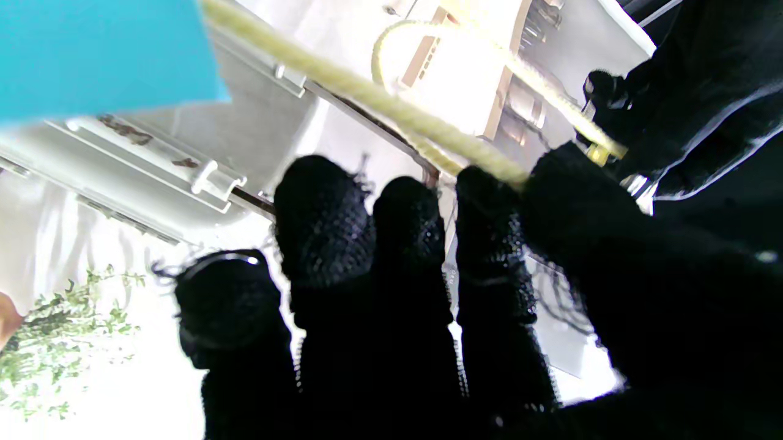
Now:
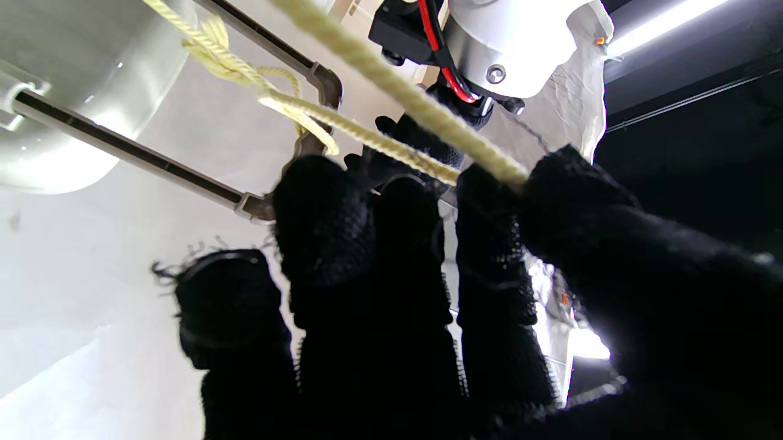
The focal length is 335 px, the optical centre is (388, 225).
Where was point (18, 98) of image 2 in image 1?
[232, 191]
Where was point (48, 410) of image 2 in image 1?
[177, 419]
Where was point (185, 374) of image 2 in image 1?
hidden
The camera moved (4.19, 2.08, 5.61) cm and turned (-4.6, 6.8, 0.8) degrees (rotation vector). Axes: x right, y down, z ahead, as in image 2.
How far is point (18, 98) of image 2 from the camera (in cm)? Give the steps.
In image 1: (232, 191)
Lens distortion: too large to triangulate
Depth: about 15.0 cm
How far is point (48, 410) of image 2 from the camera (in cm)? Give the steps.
In image 1: (177, 419)
Lens distortion: too large to triangulate
Depth: about 31.8 cm
